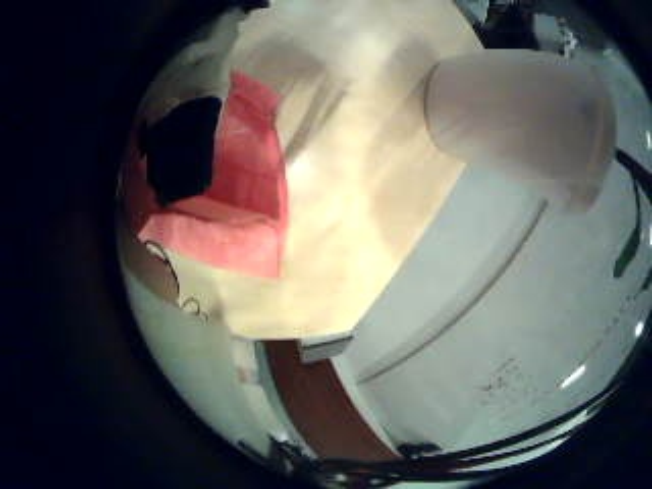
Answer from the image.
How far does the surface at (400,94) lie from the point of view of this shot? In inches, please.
6.0 in
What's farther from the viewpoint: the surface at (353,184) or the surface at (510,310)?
the surface at (510,310)
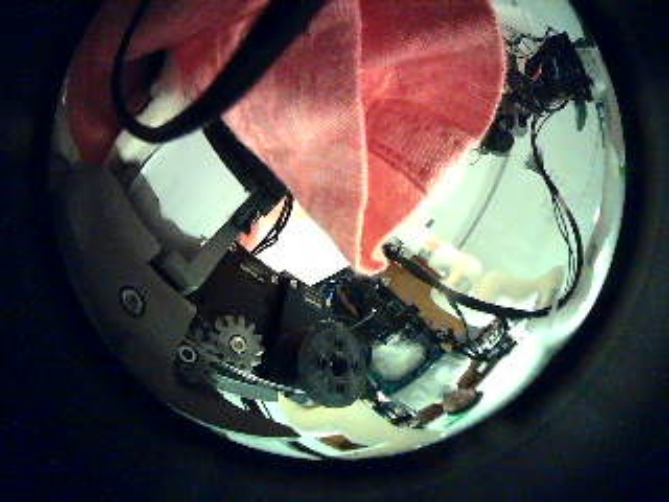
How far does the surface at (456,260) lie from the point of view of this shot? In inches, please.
13.5 in
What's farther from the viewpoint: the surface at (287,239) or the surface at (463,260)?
the surface at (463,260)
